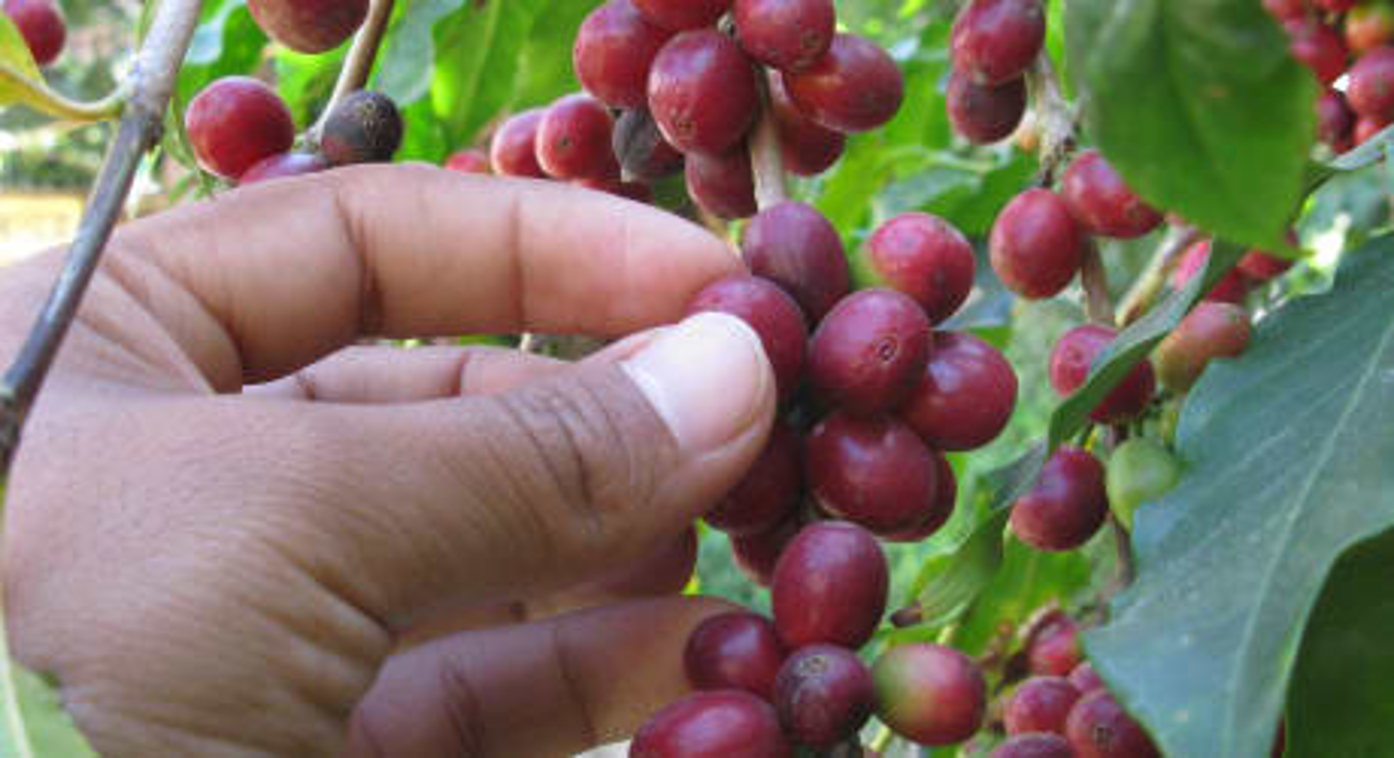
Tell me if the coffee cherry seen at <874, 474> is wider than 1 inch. no
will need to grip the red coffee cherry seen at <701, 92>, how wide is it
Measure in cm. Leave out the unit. 1.3
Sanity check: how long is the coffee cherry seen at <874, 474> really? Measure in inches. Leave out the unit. 0.6
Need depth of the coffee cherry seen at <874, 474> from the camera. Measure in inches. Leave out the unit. 7.7
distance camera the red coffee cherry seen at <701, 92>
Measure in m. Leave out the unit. 0.207
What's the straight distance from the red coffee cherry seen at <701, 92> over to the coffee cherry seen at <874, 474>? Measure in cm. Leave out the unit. 4.5
